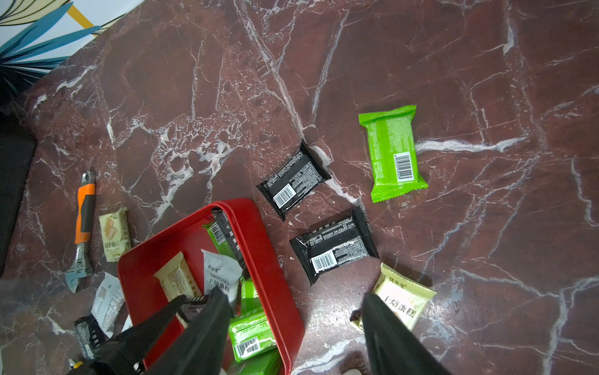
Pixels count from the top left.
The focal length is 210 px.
**Suppose the green packet @ (398, 178) is pushed on its left side, camera view. Does it slide toward the black packet @ (296, 178)?**
No

**Sliding the camera sideways to get the red storage tray @ (184, 237) out of the shot quickest, which way should it move, right or left?**
Right

**Were the white packet @ (223, 271) moved across to the gripper's other side, would it appear right of the gripper in the image?**
Yes

**If the arm adds an item to the right end of the row formed by the green packet @ (398, 178) and the black packet @ (296, 178), which one does it go next to, the green packet @ (398, 178) or the black packet @ (296, 178)?**
The green packet

**If the red storage tray @ (184, 237) were knocked straight sideways toward the closer of the photo's left and right edges, which edge would it head for, right or left?**
Left

